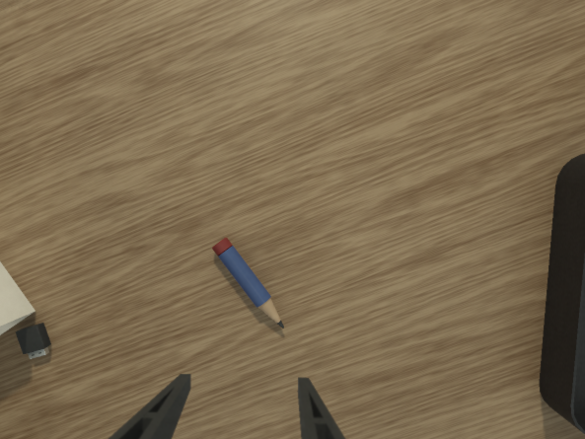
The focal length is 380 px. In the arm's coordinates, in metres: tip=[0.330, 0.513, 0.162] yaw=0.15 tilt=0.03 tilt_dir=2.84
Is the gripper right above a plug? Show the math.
Plug: pixel (34, 340)
Spot straight below the gripper: (273, 262)
Error right in the image ≈ -0.238 m
Error up in the image ≈ -0.085 m
Image right, in the arm's axes = (cos(yaw), sin(yaw)) = (cos(0.15), sin(0.15)) = (0.989, 0.149)
Image up, in the arm's axes = (-sin(yaw), cos(yaw)) = (-0.149, 0.989)
Move = error right × image right + error up × image up = -0.238 × (0.989, 0.149) + (-0.085) × (-0.149, 0.989) = (-0.223, -0.120) m
Target = tip + move = (0.330, 0.513) + (-0.223, -0.120) = (0.107, 0.393) m
Length of the move = √((-0.223)² + (-0.120)²) = 0.253 m
Lined up (within 0.02 m)? 0.253 ≥ 0.02, so no
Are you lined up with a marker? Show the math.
Marker: pixel (246, 278)
Spot straight below the gripper: (273, 262)
Error right in the image ≈ -0.025 m
Error up in the image ≈ -0.013 m
Image right, in the arm's axes = (cos(yaw), sin(yaw)) = (cos(0.15), sin(0.15)) = (0.989, 0.149)
Image up, in the arm's axes = (-sin(yaw), cos(yaw)) = (-0.149, 0.989)
Move = error right × image right + error up × image up = -0.025 × (0.989, 0.149) + (-0.013) × (-0.149, 0.989) = (-0.023, -0.017) m
Target = tip + move = (0.330, 0.513) + (-0.023, -0.017) = (0.307, 0.496) m
Length of the move = √((-0.023)² + (-0.017)²) = 0.029 m
Lined up (within 0.02 m)? 0.029 ≥ 0.02, so no
